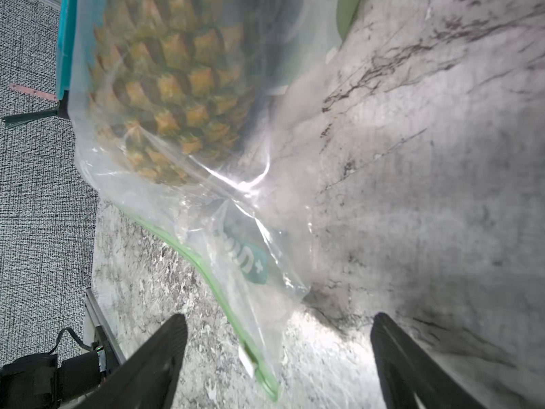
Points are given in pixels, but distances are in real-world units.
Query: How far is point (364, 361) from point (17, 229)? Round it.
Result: approx 83 cm
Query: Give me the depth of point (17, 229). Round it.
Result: Estimated at 59 cm.
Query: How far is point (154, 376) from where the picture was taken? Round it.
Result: Roughly 8 cm.
